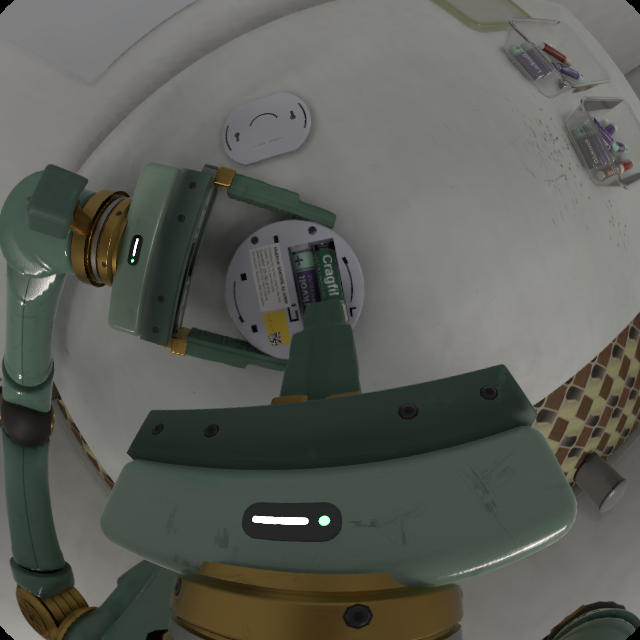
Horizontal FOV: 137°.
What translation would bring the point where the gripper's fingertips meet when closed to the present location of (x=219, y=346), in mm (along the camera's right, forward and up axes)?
(-73, 22, -21)

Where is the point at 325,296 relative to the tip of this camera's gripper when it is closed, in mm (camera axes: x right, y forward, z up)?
(0, 16, 13)

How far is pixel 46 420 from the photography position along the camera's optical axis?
19.8cm

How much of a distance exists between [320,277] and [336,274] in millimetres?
11

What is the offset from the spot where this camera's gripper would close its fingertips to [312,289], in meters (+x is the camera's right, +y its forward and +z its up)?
(-0.009, 0.024, 0.018)

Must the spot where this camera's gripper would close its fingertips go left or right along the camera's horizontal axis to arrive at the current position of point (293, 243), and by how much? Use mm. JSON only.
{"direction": "left", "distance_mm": 21}

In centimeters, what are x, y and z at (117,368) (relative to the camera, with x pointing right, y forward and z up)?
(-25.0, 25.9, -6.0)

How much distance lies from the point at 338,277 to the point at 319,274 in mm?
13

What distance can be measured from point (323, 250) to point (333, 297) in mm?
33

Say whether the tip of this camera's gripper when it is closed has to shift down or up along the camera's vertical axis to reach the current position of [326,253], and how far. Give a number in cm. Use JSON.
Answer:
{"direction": "up", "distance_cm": 4.1}

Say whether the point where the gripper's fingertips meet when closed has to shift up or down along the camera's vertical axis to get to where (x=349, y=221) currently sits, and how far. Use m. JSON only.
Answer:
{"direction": "up", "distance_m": 0.078}

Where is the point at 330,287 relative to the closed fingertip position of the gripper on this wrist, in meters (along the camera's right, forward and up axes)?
(0.003, 0.015, 0.018)

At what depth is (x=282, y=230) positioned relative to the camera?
170 mm

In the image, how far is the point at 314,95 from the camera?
18.7 cm

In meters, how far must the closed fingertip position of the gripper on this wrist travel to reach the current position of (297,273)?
0.043

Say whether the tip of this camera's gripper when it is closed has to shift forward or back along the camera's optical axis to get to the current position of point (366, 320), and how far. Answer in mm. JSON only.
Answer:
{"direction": "forward", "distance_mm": 65}

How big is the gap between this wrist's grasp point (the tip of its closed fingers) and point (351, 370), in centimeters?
6.4

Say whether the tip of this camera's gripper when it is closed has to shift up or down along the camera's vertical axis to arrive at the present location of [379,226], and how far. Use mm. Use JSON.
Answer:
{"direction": "up", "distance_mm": 73}

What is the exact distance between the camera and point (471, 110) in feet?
0.563

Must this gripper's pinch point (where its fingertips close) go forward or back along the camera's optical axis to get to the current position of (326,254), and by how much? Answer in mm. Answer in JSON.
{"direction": "forward", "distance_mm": 18}
